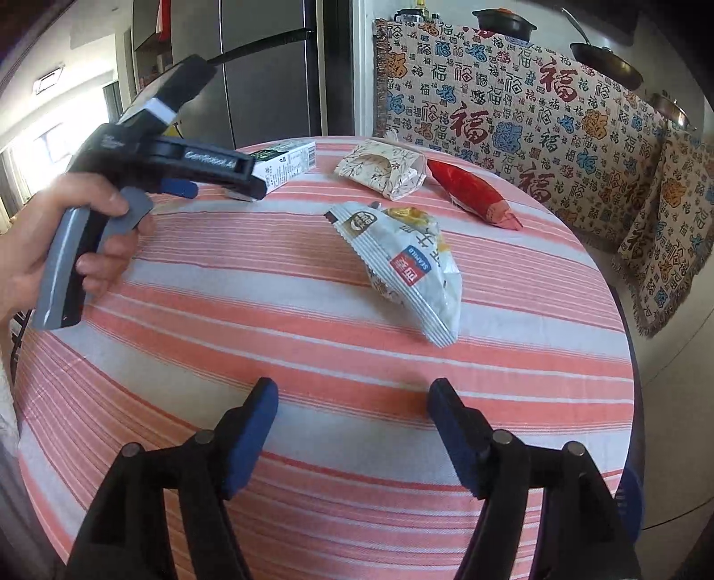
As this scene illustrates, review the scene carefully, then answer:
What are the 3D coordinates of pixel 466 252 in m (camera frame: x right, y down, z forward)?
(0.088, -0.044, 0.200)

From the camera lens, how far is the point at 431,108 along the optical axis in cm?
64.0

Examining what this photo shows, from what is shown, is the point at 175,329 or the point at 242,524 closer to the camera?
the point at 242,524

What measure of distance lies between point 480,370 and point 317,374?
8.4 centimetres

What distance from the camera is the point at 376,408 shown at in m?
0.119

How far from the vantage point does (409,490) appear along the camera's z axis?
94mm

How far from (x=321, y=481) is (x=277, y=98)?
103.6 centimetres

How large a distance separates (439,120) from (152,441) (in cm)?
91.8

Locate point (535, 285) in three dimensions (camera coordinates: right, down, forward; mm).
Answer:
(139, -18, 178)

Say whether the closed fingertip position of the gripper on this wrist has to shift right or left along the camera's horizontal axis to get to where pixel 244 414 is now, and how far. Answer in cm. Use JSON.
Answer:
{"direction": "left", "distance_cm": 4.0}

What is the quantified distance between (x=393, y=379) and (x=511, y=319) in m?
0.089

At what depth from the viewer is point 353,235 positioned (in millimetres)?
134

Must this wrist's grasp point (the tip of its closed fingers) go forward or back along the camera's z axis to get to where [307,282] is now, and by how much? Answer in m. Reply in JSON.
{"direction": "forward", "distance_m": 0.045}

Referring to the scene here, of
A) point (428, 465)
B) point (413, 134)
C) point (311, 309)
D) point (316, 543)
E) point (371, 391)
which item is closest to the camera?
point (316, 543)

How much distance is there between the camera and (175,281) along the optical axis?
0.174m

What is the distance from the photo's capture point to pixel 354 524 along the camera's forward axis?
86mm

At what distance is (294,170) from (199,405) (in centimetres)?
27.1

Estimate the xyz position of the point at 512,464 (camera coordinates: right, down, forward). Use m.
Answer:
(0.046, 0.045, 0.062)

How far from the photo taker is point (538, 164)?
598 millimetres

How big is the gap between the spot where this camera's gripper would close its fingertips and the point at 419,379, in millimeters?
31

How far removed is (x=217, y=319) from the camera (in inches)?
6.01

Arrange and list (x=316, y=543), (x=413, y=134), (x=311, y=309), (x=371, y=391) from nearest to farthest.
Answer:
(x=316, y=543), (x=371, y=391), (x=311, y=309), (x=413, y=134)

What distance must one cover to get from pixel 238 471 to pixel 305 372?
2.59 inches

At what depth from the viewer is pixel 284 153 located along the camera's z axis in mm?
270

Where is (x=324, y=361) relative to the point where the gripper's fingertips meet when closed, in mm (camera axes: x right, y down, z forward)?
(-15, -10, 7)

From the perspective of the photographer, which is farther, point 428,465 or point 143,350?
point 143,350

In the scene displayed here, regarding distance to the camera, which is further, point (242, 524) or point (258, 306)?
point (258, 306)
